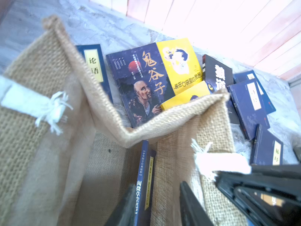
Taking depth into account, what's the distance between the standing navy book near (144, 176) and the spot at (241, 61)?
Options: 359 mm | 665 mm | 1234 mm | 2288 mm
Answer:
665 mm
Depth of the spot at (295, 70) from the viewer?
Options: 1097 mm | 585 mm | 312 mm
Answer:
585 mm
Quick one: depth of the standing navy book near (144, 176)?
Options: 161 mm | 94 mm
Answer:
161 mm
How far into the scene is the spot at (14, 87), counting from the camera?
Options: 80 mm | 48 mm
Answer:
80 mm
